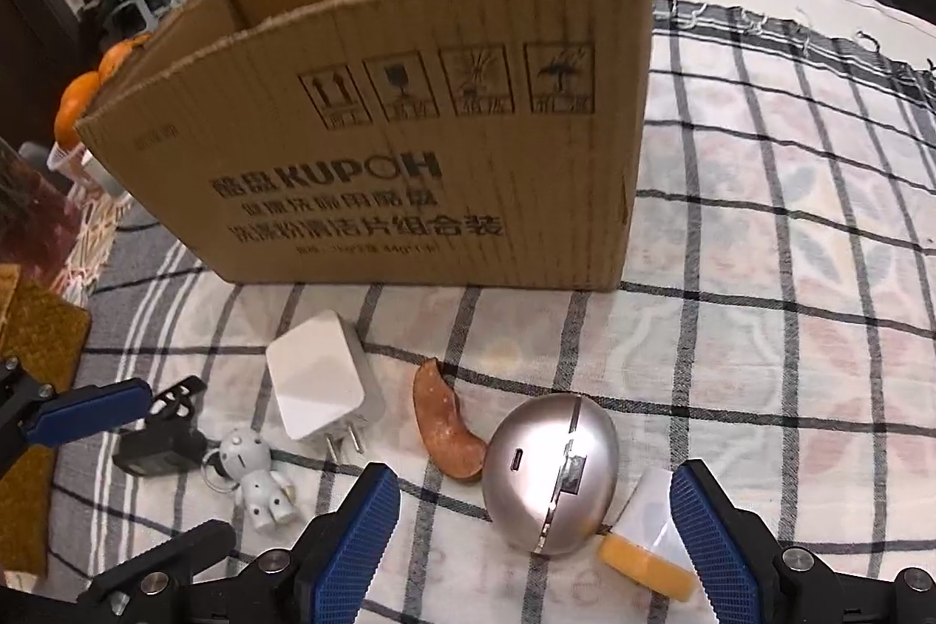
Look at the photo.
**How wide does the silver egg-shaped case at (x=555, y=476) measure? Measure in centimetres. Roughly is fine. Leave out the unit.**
5

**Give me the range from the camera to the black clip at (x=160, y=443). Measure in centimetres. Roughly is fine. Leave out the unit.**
18

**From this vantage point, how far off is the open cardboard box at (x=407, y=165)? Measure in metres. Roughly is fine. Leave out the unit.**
0.13

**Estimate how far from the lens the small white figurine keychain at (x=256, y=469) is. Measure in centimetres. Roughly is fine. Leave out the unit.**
18

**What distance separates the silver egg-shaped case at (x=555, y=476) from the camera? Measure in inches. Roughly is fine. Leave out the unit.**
6

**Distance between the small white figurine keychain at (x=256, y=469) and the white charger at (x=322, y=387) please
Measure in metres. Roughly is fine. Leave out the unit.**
0.05

